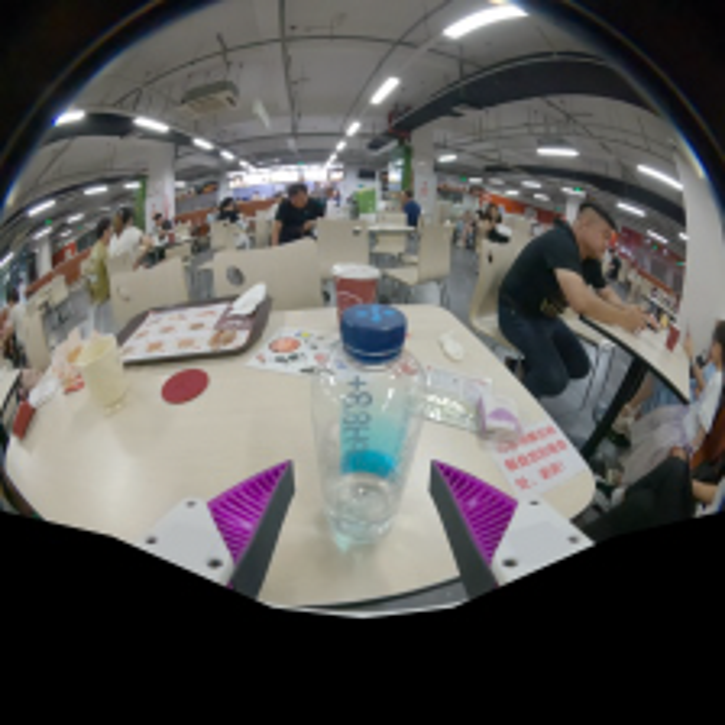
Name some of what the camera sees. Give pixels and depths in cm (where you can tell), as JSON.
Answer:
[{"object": "pale round table", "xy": [228, 438], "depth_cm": 31.7}, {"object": "clear plastic water bottle", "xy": [364, 422]}, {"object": "clear plastic cup", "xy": [457, 406]}, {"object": "tray", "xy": [195, 328], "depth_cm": 54.9}]

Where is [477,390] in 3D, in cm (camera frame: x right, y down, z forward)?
(17.9, 4.6, 42.2)

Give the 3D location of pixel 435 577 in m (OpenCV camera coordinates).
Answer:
(0.063, 0.192, 0.188)

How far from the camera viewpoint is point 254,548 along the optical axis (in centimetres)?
7.5

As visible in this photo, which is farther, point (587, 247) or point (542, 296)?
point (542, 296)

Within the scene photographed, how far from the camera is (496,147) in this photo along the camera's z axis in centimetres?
472.5

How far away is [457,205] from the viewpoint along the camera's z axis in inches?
238.26

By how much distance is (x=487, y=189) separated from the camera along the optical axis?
21.829 ft

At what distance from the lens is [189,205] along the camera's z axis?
559.6 centimetres

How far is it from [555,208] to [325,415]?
9464 mm

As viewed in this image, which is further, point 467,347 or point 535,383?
point 535,383

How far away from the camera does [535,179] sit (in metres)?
5.778

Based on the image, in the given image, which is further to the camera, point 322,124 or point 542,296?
point 322,124

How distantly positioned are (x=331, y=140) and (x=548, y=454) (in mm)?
8107

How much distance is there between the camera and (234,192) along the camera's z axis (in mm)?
5986

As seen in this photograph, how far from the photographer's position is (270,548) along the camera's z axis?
0.088 m

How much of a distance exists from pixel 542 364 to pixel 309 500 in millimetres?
1046

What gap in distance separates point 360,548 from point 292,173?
27.057 ft
